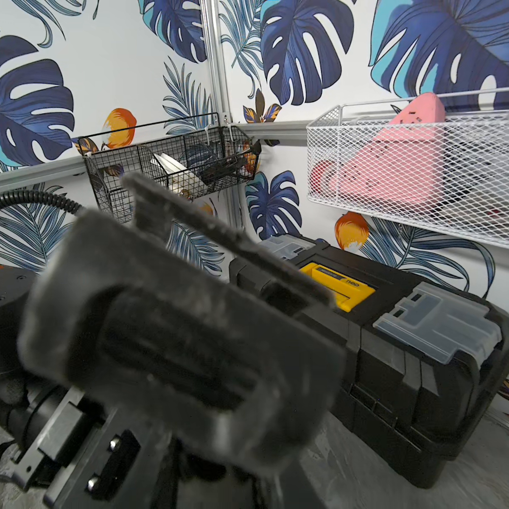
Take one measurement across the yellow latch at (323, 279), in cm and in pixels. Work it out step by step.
True size ≈ 11.6 cm
Endpoints: (302, 267), (361, 301)
Size in pixels = sqrt((361 - 302)^2 + (301 - 267)^2) = 68 px
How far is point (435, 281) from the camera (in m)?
0.47
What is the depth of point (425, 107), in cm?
33.9
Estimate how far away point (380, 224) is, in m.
0.52
